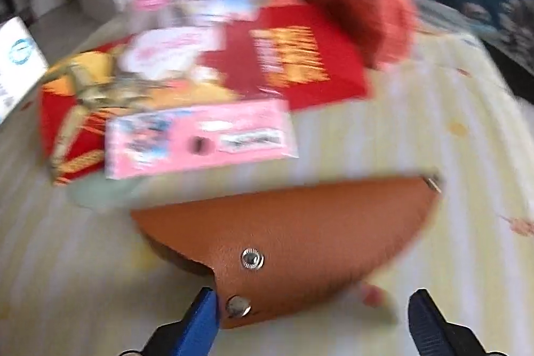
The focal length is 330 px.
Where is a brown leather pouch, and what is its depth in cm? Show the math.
Position in the image: (300, 234)
Edge pixels: (283, 189), (301, 310)
Span in pixels = sqrt((301 - 283)^2 + (310 - 189)^2) = 122 px
True span: about 4.9 cm
Depth = focal length * true span / span in pixels = 330 * 4.9 / 122 = 13.3 cm
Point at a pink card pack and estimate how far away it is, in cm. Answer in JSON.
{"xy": [204, 143], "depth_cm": 15.5}
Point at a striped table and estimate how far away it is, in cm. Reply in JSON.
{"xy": [44, 266], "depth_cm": 12.2}
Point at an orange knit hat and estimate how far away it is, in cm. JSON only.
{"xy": [353, 5], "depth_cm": 17.6}
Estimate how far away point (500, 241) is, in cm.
14.6
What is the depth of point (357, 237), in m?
0.128
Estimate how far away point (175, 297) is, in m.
0.122
